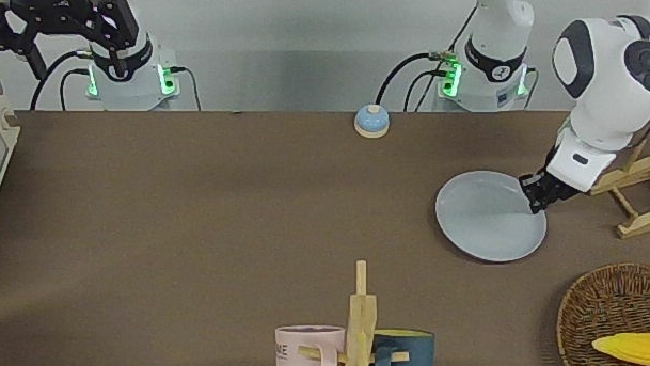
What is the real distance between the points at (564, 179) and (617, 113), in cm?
11.6
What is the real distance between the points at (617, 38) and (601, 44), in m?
0.020
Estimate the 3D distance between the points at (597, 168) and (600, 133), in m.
0.051
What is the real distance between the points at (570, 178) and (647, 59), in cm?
18.1
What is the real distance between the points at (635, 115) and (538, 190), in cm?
26.0
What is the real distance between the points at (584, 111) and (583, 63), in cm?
6.4
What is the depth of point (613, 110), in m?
0.844
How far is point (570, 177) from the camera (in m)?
0.910
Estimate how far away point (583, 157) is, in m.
0.914
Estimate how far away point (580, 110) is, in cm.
90.4
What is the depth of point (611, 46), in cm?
84.5
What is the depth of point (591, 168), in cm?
91.0
